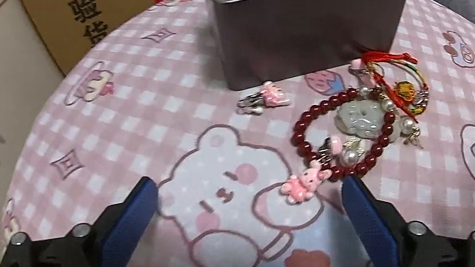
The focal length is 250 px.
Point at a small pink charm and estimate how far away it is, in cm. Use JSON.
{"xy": [301, 188], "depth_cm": 12.3}
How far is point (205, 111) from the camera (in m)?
0.163
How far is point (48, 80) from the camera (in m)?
0.702
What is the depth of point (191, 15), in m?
0.240
